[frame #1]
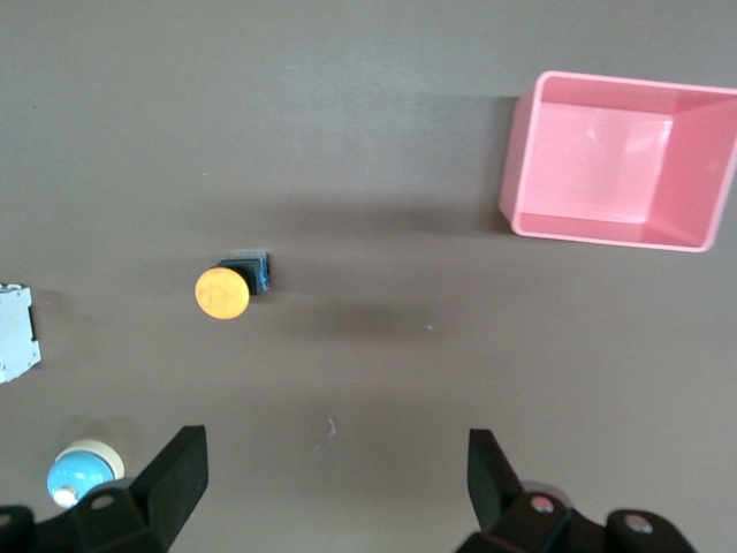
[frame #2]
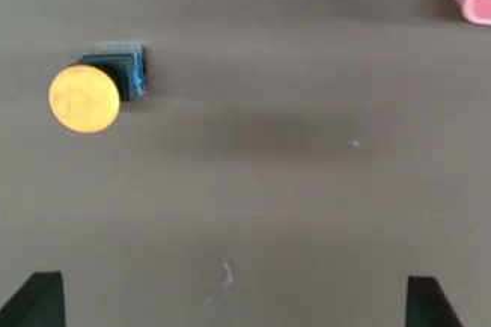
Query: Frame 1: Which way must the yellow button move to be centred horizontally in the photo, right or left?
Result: right
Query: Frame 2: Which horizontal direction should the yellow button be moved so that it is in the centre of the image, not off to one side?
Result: right
